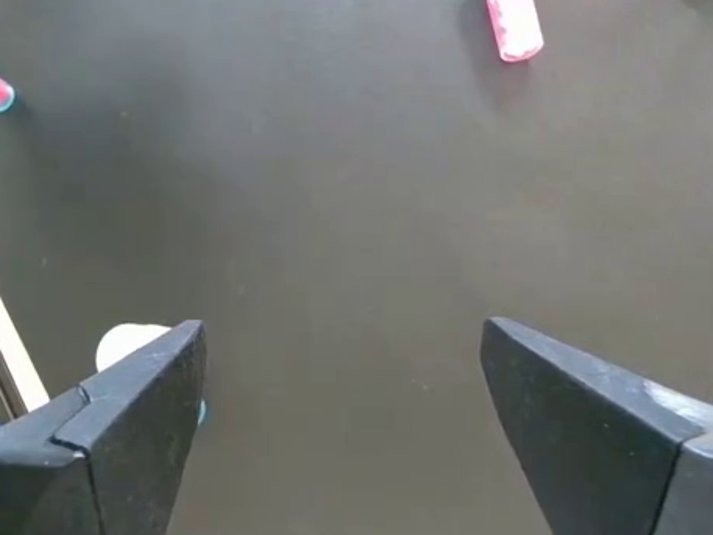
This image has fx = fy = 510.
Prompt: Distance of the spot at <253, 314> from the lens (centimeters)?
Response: 29 cm

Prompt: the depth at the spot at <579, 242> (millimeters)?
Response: 275 mm

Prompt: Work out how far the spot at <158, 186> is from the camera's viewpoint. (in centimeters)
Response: 32 cm

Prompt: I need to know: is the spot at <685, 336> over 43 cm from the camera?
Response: no

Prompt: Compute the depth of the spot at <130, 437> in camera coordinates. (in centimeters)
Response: 7 cm

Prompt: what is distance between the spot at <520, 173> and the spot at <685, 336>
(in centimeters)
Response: 11 cm

